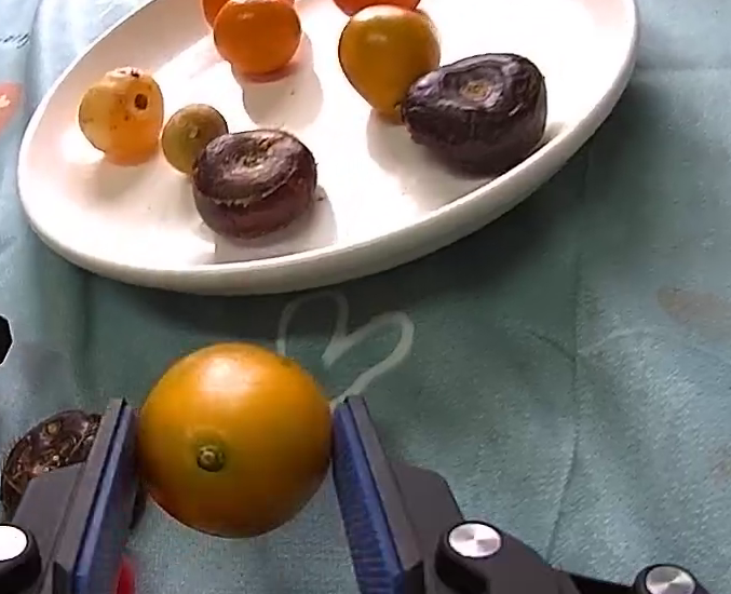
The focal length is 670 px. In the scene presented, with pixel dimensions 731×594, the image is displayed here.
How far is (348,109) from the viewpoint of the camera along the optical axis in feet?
0.834

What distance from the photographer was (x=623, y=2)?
0.210 metres

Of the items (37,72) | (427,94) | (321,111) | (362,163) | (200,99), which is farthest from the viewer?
(37,72)

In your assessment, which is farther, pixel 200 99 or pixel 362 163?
pixel 200 99

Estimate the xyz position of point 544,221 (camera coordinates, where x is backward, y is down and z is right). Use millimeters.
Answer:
(-196, -22, 55)

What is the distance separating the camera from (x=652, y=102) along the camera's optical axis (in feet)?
0.696

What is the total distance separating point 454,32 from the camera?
0.879ft

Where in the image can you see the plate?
[484, 197]

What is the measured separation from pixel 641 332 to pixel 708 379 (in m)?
0.023

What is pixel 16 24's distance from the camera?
0.450 m

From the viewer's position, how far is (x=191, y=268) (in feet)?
0.565

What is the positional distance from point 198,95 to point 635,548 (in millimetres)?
259

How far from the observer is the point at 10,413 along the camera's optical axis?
0.201 metres

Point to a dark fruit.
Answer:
(48, 453)

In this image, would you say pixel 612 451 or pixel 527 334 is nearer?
pixel 612 451

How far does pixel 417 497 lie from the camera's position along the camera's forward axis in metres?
0.097

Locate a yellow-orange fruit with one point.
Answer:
(234, 436)

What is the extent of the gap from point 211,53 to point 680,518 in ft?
0.963

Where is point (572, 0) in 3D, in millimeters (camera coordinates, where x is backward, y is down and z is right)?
(-248, -119, 91)

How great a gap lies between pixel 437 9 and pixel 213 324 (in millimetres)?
180
